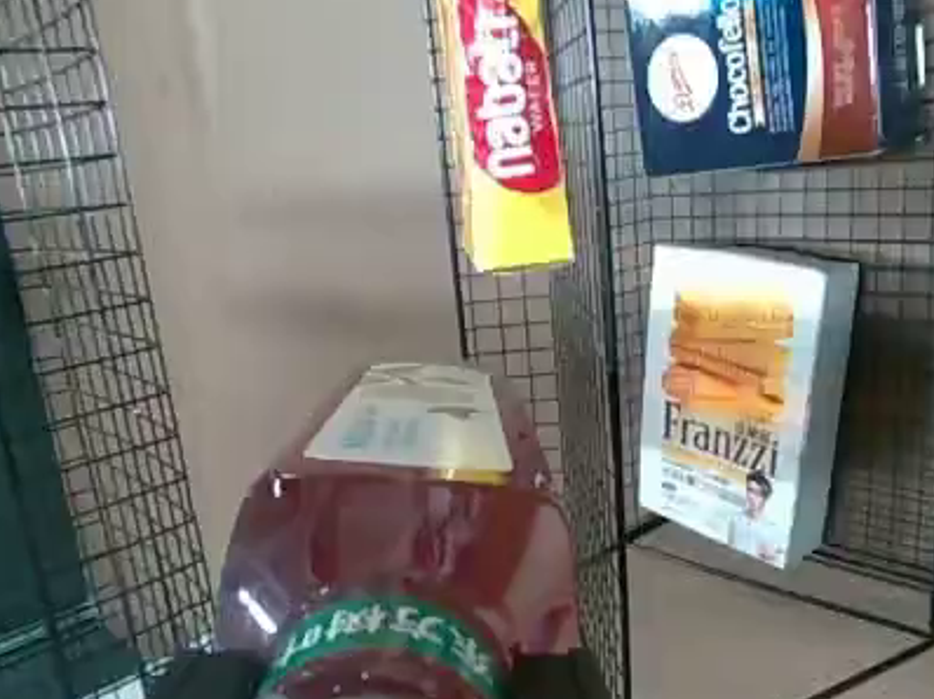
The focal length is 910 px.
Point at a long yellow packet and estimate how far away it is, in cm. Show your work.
Pixel: (512, 188)
Edges: (447, 52), (545, 43)
Size in the image = √((545 - 447)² + (52 - 43)²) = 98 px
Real size ≈ 3.5 cm
Depth = focal length · real size / size in the image = 910 · 3.5 / 98 = 32.5 cm
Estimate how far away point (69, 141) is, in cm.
117.1
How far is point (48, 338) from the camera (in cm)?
148.3
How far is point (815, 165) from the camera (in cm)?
45.0
